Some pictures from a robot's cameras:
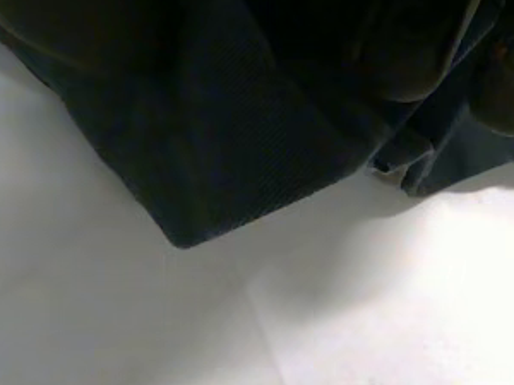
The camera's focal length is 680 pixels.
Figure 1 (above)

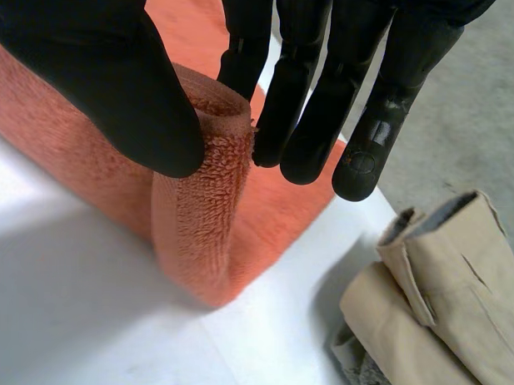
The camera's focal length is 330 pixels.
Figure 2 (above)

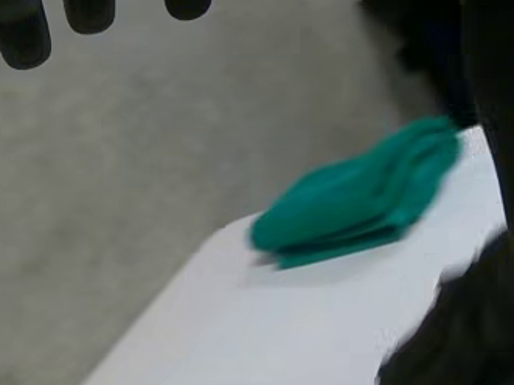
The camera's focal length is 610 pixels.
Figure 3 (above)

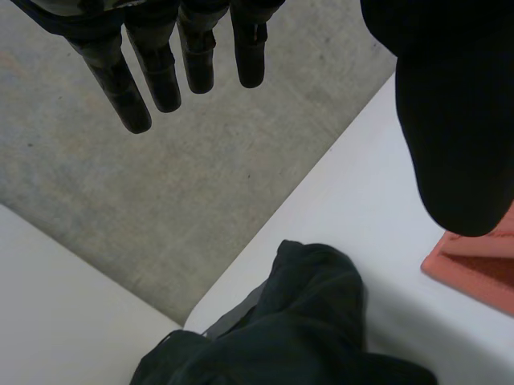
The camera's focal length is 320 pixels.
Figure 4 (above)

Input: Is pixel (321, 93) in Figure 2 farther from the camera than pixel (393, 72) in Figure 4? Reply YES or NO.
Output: NO
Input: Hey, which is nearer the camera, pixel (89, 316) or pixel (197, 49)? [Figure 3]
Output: pixel (89, 316)
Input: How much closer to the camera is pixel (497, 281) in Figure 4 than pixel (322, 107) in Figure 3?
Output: 1.203 m
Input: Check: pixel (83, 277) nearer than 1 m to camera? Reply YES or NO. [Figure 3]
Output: YES
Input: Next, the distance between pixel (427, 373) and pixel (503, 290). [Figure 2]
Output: about 0.107 m
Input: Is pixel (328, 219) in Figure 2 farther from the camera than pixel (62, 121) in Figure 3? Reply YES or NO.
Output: NO
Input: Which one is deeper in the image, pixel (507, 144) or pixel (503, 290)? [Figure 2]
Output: pixel (507, 144)
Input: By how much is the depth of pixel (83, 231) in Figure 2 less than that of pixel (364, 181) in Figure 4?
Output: 0.303 m
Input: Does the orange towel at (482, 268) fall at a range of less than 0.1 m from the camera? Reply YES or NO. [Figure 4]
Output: NO
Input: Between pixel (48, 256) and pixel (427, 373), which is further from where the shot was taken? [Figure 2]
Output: pixel (427, 373)
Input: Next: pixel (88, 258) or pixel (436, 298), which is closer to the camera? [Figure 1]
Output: pixel (88, 258)
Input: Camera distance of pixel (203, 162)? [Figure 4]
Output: about 0.681 m
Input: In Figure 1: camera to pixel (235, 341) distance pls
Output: about 0.137 m
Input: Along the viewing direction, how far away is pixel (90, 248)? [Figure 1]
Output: about 0.130 m
